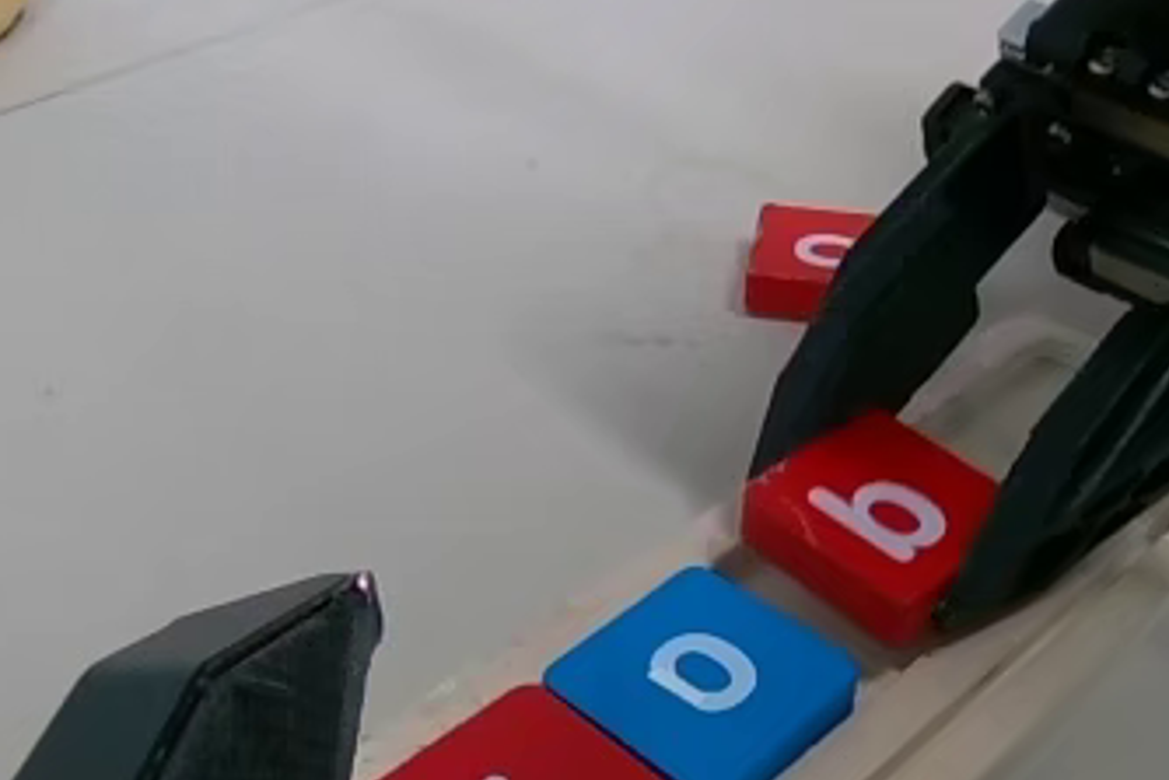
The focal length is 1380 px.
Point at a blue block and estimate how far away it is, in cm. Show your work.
Location: (708, 683)
Opposite edges: (632, 610), (793, 760)
Apparent span = sqrt((793 - 632)^2 + (760 - 610)^2) = 220 px
Actual span ≈ 3.1 cm
Depth = focal length * actual span / apparent span = 1380 * 3.1 / 220 = 19.4 cm
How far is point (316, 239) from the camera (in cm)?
28.1
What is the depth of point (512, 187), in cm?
30.3
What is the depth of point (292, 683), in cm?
8.6
